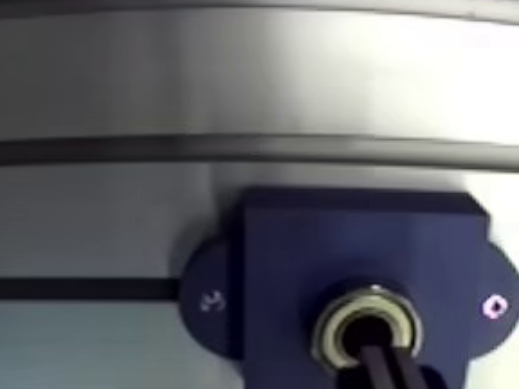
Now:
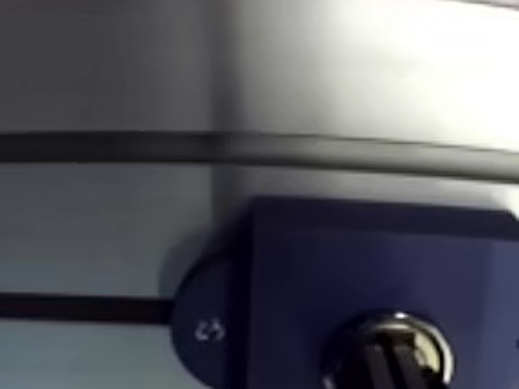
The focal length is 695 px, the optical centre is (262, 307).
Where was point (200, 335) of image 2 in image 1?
[204, 307]
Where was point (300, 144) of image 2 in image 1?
[281, 142]
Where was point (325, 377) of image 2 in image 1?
[310, 338]
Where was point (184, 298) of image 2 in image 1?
[189, 276]
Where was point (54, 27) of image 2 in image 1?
[74, 49]
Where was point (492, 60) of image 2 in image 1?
[446, 64]
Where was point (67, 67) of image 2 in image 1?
[86, 82]
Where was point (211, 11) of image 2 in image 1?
[206, 32]
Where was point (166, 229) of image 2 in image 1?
[173, 218]
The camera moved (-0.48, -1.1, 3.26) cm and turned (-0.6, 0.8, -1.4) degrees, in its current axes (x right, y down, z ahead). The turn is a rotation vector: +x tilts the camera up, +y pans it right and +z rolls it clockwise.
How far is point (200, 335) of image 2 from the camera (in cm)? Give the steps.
In image 1: (204, 307)
Lens distortion: small
With the camera's turn undone = (204, 307) rotated by (0.6, -0.8, 1.4) degrees = (194, 298)
Shift in y = 298 - 335 = -37 px
Pixels from centre = 298 - 307 = -9 px
Depth = (focal length × move down - pixels from centre × move ahead) / shift = (695 × (-1.1) - (-9) × 3.26) / (-37) = (-764.5 - (-29.34)) / (-37) = -735.16 / (-37) = 19.9 cm
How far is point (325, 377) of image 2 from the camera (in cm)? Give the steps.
In image 1: (310, 338)
Lens distortion: small
With the camera's turn undone = (310, 338) rotated by (0.6, -0.8, 1.4) degrees = (300, 332)
Shift in y = 332 - 377 = -45 px
Pixels from centre = 332 - 307 = 25 px
Depth = (focal length × move down - pixels from centre × move ahead) / shift = (695 × (-1.1) - 25 × 3.26) / (-45) = (-764.5 - 81.5) / (-45) = -846 / (-45) = 18.8 cm
